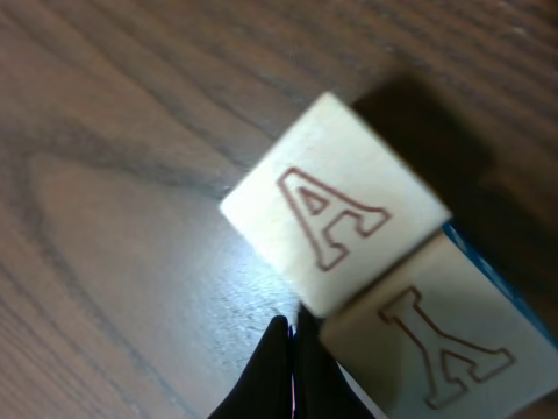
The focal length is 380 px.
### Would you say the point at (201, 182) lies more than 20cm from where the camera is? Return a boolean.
false

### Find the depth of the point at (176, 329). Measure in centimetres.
11.8cm

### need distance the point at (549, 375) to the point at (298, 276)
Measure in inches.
1.8in

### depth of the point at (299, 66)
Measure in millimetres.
94mm

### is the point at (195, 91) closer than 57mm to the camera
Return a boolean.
false

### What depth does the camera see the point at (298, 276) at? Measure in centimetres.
7.2cm

